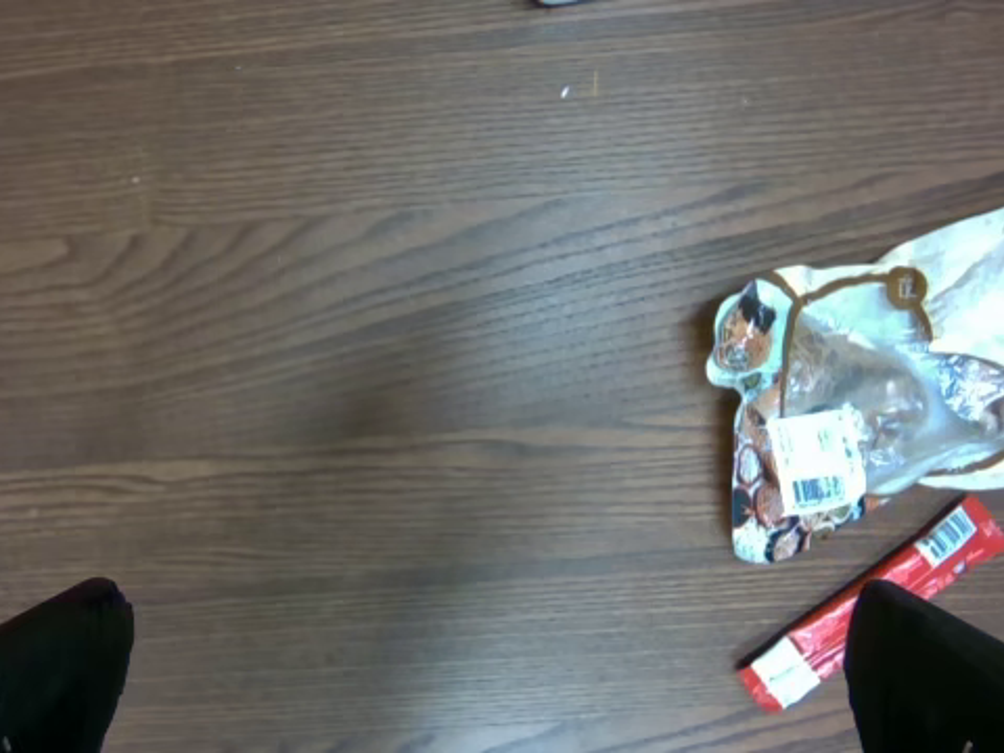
Q: Would the crumpled snack bag at x=896, y=388 have to move leftward in the picture to reach its centre?
A: yes
Q: Which half of the photo, right or left, would you crop off to get rid of the part of the crumpled snack bag at x=896, y=388?
A: right
